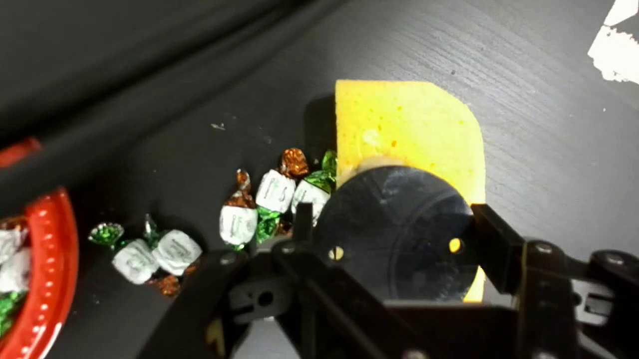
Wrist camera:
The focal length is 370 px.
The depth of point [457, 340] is 0.08 m.
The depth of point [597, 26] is 0.24 m.
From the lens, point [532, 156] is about 0.24 m away.
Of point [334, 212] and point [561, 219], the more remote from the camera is point [561, 219].
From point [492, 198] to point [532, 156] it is 0.04 m.
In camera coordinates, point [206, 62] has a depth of 0.21 m.
